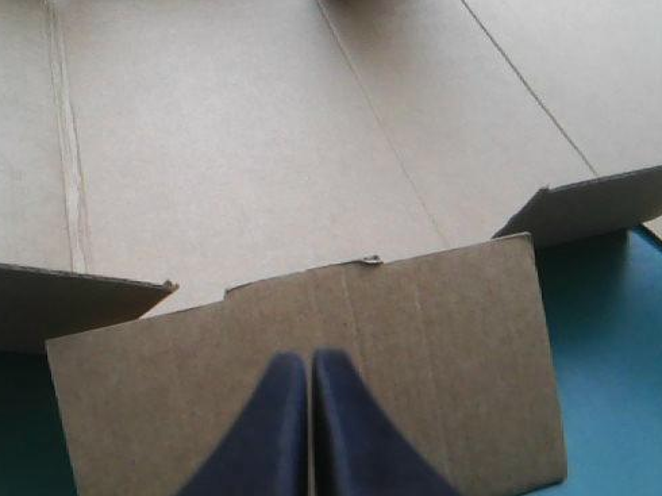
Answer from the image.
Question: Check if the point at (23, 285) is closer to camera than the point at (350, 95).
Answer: Yes

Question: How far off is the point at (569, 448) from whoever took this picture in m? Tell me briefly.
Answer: That's 0.28 meters.

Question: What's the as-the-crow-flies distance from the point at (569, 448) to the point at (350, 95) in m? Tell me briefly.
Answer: Roughly 0.23 meters in a straight line.

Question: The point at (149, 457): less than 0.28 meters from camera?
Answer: Yes

